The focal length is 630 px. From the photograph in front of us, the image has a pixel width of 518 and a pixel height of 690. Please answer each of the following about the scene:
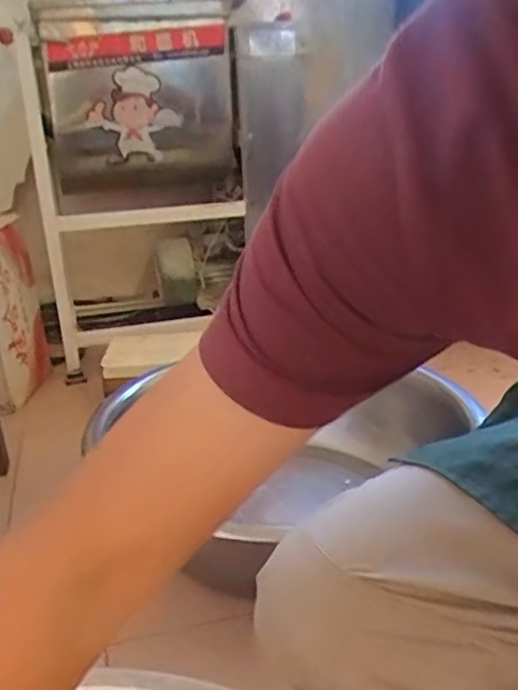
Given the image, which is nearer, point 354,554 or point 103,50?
point 354,554

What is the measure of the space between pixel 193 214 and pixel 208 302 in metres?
0.253

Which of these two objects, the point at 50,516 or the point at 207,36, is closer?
the point at 50,516

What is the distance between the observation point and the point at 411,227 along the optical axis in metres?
0.228

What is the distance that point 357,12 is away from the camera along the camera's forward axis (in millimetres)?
1588

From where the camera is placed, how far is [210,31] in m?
1.227

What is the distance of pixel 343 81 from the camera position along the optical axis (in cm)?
155.6

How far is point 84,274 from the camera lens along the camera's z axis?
4.762ft

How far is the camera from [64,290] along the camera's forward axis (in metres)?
1.348

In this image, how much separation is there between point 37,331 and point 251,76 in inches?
27.35

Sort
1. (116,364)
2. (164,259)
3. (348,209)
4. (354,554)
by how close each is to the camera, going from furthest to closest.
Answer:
(164,259)
(116,364)
(354,554)
(348,209)

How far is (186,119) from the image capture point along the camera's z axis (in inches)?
51.83

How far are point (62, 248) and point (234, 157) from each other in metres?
0.429

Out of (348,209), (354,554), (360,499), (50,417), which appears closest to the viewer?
(348,209)

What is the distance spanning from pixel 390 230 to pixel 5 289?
1171mm

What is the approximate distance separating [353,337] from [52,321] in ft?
4.642

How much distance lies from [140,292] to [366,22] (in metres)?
0.879

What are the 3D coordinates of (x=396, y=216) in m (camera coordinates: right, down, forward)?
(0.049, -0.046, 0.231)

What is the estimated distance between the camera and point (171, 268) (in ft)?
4.840

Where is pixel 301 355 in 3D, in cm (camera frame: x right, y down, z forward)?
(1.8, 0.5, 27.5)

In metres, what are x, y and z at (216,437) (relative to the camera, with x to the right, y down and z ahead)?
(-0.020, 0.044, 0.298)

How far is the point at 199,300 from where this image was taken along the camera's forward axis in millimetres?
1531
